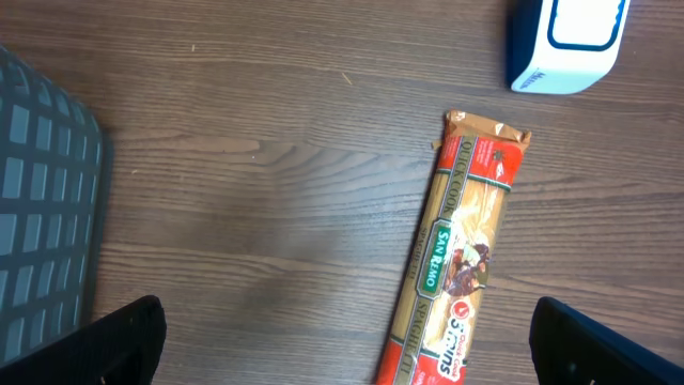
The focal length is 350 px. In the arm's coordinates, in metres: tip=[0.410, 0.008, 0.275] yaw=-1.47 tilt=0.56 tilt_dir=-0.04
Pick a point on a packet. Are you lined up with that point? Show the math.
Packet: at (485, 145)
Spot straight below the gripper: (319, 251)
Gap right in the image ~ 0.168 m
Gap up in the image ~ 0.112 m
Image right, in the arm's axes = (cos(yaw), sin(yaw)) = (cos(-1.47), sin(-1.47)) = (0.101, -0.995)
Image up, in the arm's axes = (-sin(yaw), cos(yaw)) = (0.995, 0.101)
Move = gap right * image right + gap up * image up = 0.168 * (0.101, -0.995) + 0.112 * (0.995, 0.101) = (0.128, -0.156) m
Goal = tip + move = (0.410, 0.008) + (0.128, -0.156) = (0.538, -0.148) m
Length of the move = sqrt(0.128**2 + (-0.156)**2) = 0.202 m
Lined up (within 0.02 m)? 0.202 >= 0.02, so no
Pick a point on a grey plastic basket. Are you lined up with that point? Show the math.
Grey plastic basket: at (56, 149)
Spot straight below the gripper: (319, 251)
Gap right in the image ~ -0.214 m
Gap up in the image ~ 0.085 m
Image right, in the arm's axes = (cos(yaw), sin(yaw)) = (cos(-1.47), sin(-1.47)) = (0.101, -0.995)
Image up, in the arm's axes = (-sin(yaw), cos(yaw)) = (0.995, 0.101)
Move = gap right * image right + gap up * image up = -0.214 * (0.101, -0.995) + 0.085 * (0.995, 0.101) = (0.063, 0.222) m
Goal = tip + move = (0.410, 0.008) + (0.063, 0.222) = (0.473, 0.230) m
Length of the move = sqrt(0.063**2 + 0.222**2) = 0.231 m
Lined up (within 0.02 m)? 0.231 >= 0.02, so no
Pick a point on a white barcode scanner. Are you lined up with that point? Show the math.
White barcode scanner: at (563, 31)
Spot straight below the gripper: (319, 251)
Gap right in the image ~ 0.239 m
Gap up in the image ~ 0.224 m
Image right, in the arm's axes = (cos(yaw), sin(yaw)) = (cos(-1.47), sin(-1.47)) = (0.101, -0.995)
Image up, in the arm's axes = (-sin(yaw), cos(yaw)) = (0.995, 0.101)
Move = gap right * image right + gap up * image up = 0.239 * (0.101, -0.995) + 0.224 * (0.995, 0.101) = (0.247, -0.215) m
Goal = tip + move = (0.410, 0.008) + (0.247, -0.215) = (0.657, -0.207) m
Length of the move = sqrt(0.247**2 + (-0.215)**2) = 0.327 m
Lined up (within 0.02 m)? 0.327 >= 0.02, so no
